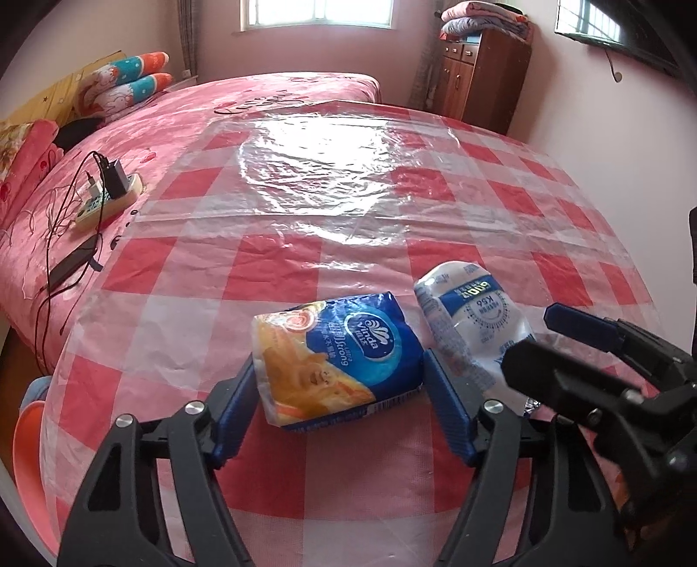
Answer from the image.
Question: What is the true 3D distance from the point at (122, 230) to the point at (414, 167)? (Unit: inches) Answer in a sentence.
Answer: It comes to 17.9 inches.

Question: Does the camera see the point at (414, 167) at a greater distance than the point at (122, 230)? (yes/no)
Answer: No.

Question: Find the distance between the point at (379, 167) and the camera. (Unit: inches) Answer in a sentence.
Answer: Its depth is about 9.6 inches.

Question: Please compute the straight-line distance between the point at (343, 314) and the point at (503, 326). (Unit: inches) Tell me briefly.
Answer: Approximately 3.2 inches.

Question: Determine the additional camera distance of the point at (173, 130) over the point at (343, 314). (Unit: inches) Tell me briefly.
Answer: Something like 19.1 inches.

